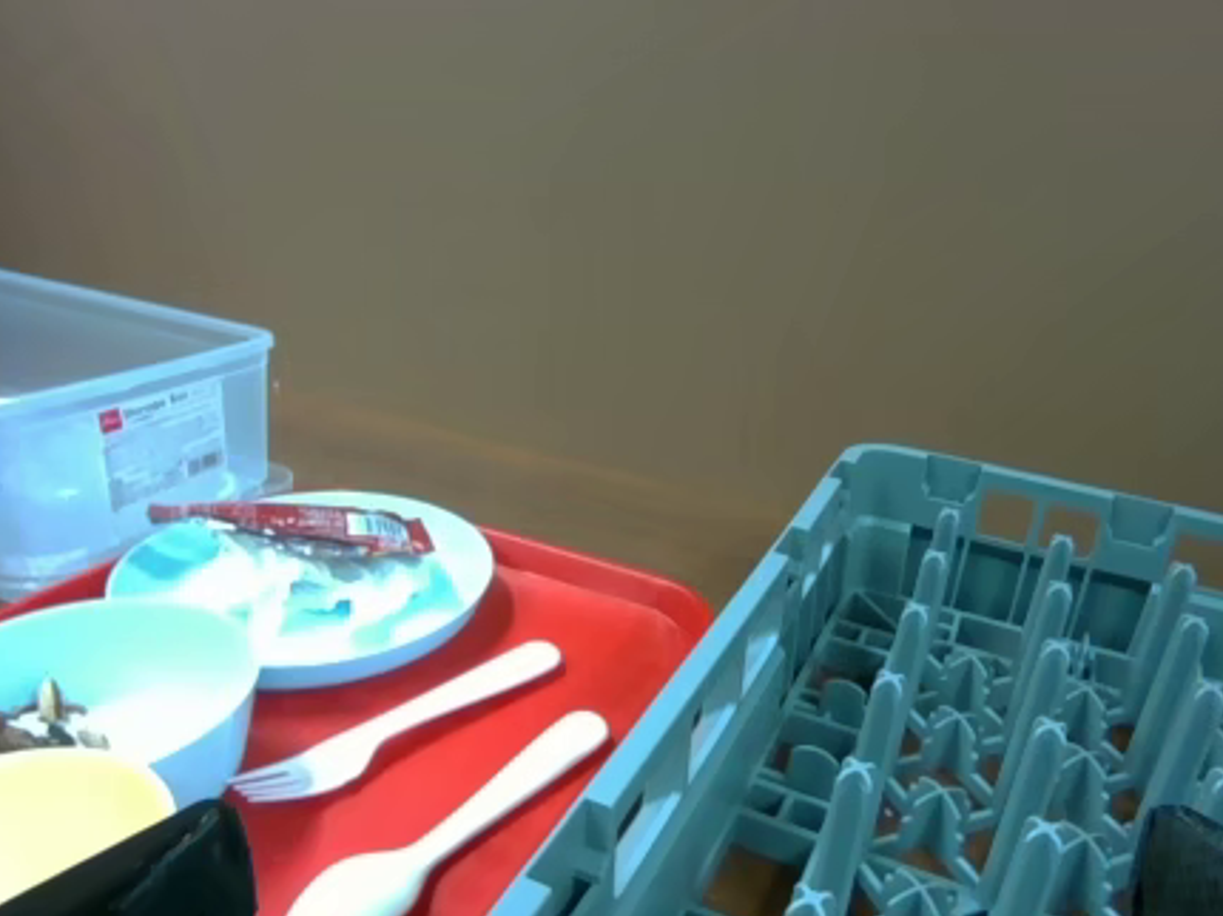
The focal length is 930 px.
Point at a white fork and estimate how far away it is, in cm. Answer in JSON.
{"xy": [319, 769], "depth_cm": 36.0}
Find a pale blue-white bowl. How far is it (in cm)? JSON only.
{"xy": [149, 658], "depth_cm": 38.0}
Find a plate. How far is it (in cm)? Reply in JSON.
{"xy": [325, 652], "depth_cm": 42.2}
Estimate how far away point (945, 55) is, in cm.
52.2
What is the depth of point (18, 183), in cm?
82.8
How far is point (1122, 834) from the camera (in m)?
0.360
